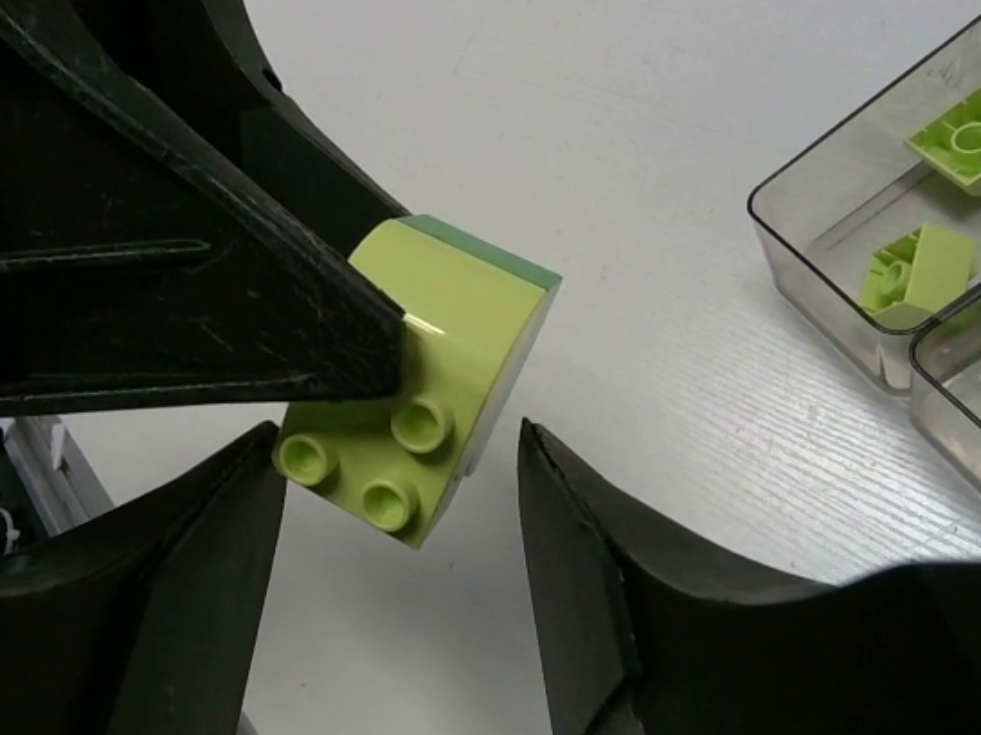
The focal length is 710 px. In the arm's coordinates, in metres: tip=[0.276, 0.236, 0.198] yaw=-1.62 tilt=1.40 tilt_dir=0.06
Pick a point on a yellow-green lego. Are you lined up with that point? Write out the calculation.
Yellow-green lego: pixel (387, 460)
Where the gripper would land if it went straight down: (401, 440)
Error right in the picture ~ 0.014 m
Error up in the picture ~ -0.014 m
Picture right, in the arm's axes = (cos(yaw), sin(yaw)) = (cos(-1.62), sin(-1.62)) = (-0.049, -0.999)
Picture up, in the arm's axes = (-sin(yaw), cos(yaw)) = (0.999, -0.049)
Move = error right * picture right + error up * picture up = 0.014 * (-0.049, -0.999) + (-0.014) * (0.999, -0.049) = (-0.015, -0.013) m
Target = tip + move = (0.276, 0.236) + (-0.015, -0.013) = (0.261, 0.223) m
Distance to move = sqrt((-0.015)**2 + (-0.013)**2) = 0.01985 m
Lined up (within 0.02 m)? 0.01985 < 0.02, so yes
